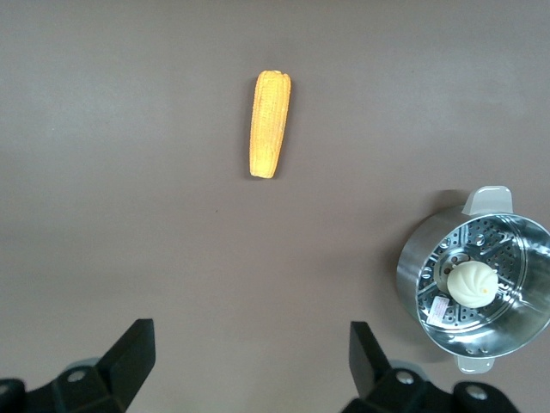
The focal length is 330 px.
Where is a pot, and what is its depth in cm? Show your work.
Position in the image: (479, 234)
Opposite edges: (432, 216), (533, 338)
Size in the image = sqrt((533 - 432)^2 + (338 - 216)^2) = 158 px
Physical size: about 26.1 cm
Distance = focal length * physical size / size in the image = 330 * 26.1 / 158 = 54.5 cm
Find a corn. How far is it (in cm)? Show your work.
Position in the image: (271, 95)
Opposite edges: (261, 176), (275, 70)
Size in the image = sqrt((275 - 261)^2 + (176 - 70)^2) = 107 px
Physical size: about 15.2 cm
Distance = focal length * physical size / size in the image = 330 * 15.2 / 107 = 46.9 cm
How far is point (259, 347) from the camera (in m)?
0.60
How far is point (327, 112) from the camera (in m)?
0.52
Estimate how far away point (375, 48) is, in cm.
50.8
